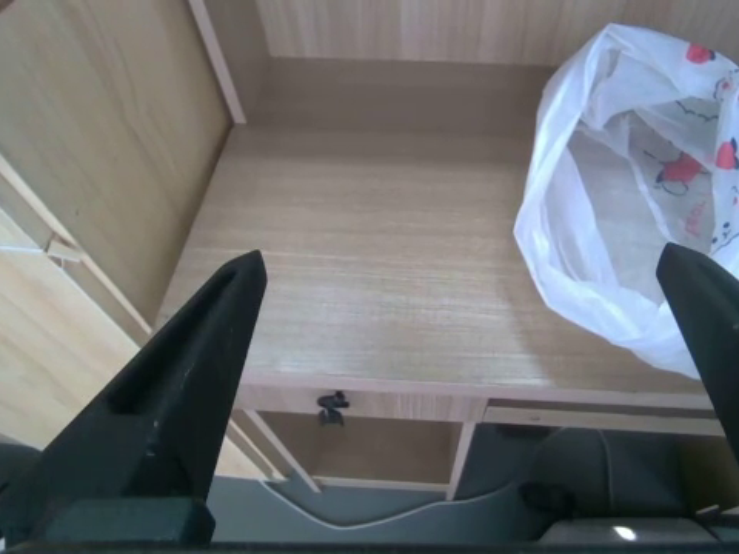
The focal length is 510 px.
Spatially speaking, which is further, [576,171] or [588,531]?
[588,531]

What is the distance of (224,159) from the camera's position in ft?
1.995

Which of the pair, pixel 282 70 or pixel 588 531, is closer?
pixel 282 70

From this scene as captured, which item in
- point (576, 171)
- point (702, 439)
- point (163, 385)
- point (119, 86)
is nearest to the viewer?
point (163, 385)

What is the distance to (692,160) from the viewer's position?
20.56 inches

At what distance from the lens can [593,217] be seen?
48.5cm

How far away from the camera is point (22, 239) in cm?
39.3

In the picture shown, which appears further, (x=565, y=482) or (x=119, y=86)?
(x=565, y=482)

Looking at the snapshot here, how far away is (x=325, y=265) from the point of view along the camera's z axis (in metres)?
0.510

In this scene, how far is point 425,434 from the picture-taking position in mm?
989

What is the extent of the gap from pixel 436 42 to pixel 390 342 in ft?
1.427

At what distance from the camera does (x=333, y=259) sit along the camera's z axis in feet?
1.688

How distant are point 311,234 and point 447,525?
75.7 cm

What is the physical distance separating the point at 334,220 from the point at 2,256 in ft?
0.923

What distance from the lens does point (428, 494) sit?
1.045m

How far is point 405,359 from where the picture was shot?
0.444m

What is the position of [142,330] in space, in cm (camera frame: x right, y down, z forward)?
(-22.6, 5.4, 52.9)

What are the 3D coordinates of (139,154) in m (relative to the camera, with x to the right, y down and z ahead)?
(-0.209, -0.112, 0.486)

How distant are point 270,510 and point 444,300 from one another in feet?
2.601

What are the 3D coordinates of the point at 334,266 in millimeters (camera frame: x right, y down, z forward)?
(-32, -9, 508)

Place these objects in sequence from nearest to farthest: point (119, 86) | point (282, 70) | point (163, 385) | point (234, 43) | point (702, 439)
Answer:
1. point (163, 385)
2. point (119, 86)
3. point (234, 43)
4. point (282, 70)
5. point (702, 439)

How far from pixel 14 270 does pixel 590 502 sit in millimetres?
1051

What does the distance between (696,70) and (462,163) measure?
25.3 centimetres
